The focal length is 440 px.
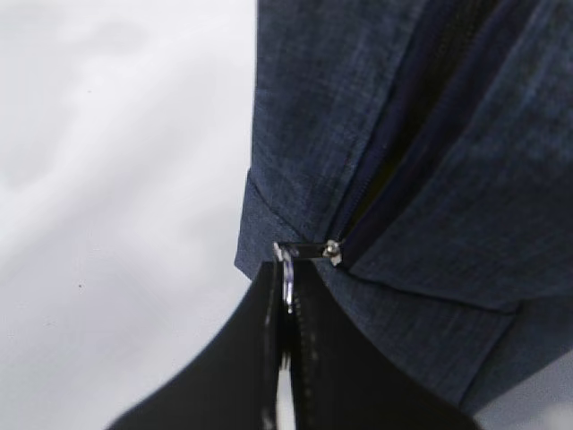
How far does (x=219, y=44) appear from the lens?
0.440 meters

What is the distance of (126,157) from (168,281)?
0.125m

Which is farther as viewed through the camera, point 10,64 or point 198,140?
point 10,64

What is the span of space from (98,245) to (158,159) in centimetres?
8.0

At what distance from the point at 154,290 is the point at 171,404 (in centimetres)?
20.0

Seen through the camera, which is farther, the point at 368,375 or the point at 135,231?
the point at 135,231

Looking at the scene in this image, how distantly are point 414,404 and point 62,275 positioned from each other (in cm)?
25.6

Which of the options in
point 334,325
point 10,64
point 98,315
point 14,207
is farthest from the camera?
point 10,64

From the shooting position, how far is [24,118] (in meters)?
0.386

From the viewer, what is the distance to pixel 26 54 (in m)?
0.475

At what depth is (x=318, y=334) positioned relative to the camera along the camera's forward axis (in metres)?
0.082

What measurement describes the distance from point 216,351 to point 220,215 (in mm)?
210

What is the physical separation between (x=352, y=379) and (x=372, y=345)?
1.3cm

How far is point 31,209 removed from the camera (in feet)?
1.007

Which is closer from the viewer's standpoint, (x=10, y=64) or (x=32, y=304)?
(x=32, y=304)

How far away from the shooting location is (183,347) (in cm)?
22.5

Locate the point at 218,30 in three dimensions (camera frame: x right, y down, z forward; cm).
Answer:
(-7.4, -17.7, 46.3)

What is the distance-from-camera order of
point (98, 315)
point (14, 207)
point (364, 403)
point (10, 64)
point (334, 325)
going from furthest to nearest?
point (10, 64)
point (14, 207)
point (98, 315)
point (334, 325)
point (364, 403)

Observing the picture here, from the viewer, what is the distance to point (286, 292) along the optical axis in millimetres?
103

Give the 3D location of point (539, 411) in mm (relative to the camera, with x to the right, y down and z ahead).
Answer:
(106, 90, 187)

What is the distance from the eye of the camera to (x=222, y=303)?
239 mm

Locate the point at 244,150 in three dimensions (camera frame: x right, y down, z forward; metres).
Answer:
(-0.032, -0.035, 0.323)

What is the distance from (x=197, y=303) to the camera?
0.792 feet
